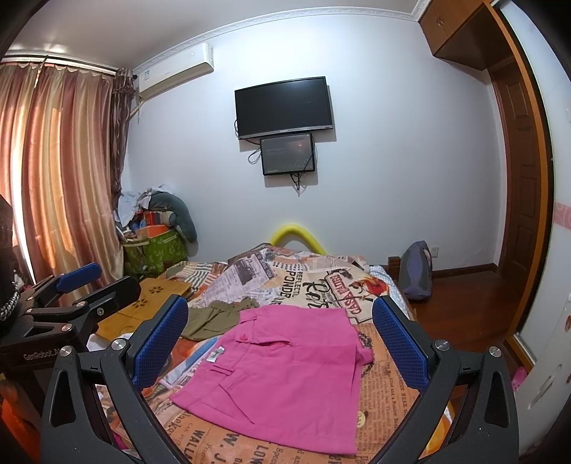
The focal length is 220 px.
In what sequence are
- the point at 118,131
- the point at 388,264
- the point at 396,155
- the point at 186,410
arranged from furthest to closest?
the point at 118,131, the point at 396,155, the point at 388,264, the point at 186,410

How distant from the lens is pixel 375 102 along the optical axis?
4.495 ft

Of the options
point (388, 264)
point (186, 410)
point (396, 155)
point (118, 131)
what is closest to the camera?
point (186, 410)

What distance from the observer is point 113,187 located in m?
1.725

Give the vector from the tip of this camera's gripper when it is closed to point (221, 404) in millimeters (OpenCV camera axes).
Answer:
(-93, 233, 139)

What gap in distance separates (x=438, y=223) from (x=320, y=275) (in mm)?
1375

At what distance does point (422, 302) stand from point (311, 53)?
85.56 inches

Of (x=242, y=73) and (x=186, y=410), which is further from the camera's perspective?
(x=242, y=73)

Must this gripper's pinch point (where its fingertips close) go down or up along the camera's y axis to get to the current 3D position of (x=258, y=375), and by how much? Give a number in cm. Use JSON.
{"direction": "down", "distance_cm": 22.5}

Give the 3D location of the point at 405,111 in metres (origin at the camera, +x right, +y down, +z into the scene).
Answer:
(1.002, -0.994, 1.334)

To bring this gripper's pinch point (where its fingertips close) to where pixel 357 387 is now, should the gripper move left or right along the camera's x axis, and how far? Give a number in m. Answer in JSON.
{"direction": "right", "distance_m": 0.155}

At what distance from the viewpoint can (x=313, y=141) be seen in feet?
5.004

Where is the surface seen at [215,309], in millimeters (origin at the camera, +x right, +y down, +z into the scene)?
(-224, 258, 728)

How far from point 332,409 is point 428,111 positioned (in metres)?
2.008

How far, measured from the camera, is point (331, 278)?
2.705 feet

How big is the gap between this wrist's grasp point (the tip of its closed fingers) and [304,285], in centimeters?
73.9

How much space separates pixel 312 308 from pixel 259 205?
1.263 metres

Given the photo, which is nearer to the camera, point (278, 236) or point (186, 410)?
point (186, 410)

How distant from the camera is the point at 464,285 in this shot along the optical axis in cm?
140.3

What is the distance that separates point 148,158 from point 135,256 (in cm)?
101.6

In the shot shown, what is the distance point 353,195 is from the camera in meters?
1.616

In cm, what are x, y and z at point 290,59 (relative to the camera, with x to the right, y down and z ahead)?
(9.3, -146.5, 138.8)

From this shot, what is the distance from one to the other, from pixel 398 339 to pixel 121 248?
2.113 meters

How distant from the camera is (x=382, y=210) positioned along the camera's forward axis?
5.234 ft

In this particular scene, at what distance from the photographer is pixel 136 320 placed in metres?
0.713

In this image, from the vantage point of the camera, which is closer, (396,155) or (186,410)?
(186,410)

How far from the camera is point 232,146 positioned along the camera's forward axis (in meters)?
1.696
